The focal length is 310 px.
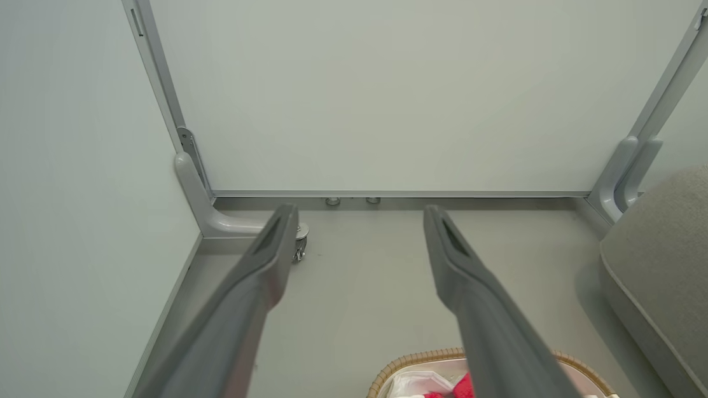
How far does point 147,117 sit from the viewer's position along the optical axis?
16.75 inches

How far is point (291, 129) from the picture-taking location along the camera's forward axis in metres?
0.629

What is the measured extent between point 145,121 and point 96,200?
0.467 ft

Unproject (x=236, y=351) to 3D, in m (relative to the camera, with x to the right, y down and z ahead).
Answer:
(-0.024, 0.032, 0.063)

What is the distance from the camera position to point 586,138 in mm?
682

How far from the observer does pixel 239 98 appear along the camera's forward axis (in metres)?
0.581

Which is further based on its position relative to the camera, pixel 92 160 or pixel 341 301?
pixel 341 301

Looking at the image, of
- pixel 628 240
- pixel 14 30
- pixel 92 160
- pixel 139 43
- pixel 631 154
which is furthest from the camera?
pixel 631 154

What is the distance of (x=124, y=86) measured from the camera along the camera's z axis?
37.5 cm

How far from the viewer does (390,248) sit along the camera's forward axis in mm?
711

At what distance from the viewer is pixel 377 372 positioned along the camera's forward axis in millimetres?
501

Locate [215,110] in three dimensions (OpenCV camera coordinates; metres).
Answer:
(-0.267, -0.173, 0.592)

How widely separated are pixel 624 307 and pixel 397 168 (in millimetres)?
483

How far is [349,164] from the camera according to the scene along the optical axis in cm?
69.2

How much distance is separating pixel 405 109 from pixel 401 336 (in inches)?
16.95

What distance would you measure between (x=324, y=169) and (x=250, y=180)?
17.1cm

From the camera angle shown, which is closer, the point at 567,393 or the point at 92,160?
the point at 567,393
